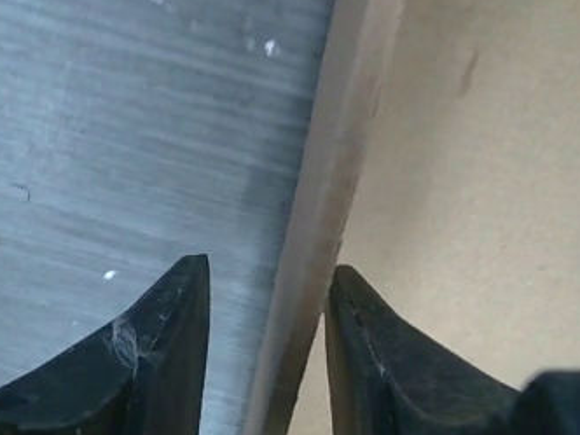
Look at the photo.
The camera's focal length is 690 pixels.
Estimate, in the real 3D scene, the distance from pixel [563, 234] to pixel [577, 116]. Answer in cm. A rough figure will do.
3 centimeters
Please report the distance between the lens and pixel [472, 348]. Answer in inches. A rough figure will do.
7 inches
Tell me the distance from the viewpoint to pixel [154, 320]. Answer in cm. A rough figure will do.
11 centimeters
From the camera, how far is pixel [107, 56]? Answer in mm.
157 millimeters
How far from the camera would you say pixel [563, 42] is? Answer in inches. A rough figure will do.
6 inches
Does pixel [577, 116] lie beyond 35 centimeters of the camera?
nope
